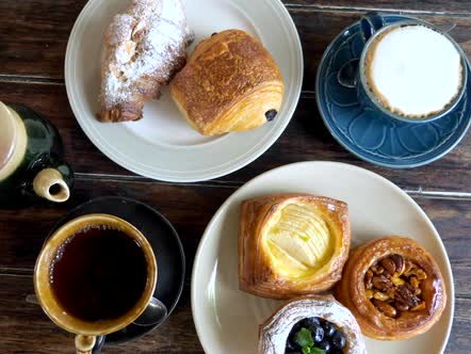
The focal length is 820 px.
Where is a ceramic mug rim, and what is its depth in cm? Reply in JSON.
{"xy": [48, 291], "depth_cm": 68.8}
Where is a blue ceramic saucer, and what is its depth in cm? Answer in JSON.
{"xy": [375, 124], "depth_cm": 77.9}
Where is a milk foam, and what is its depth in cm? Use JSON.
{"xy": [413, 70], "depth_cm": 73.7}
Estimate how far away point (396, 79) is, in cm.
73.7
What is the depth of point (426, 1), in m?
0.808
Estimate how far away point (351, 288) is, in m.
0.730
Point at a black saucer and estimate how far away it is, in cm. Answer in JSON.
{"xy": [158, 243], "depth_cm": 75.8}
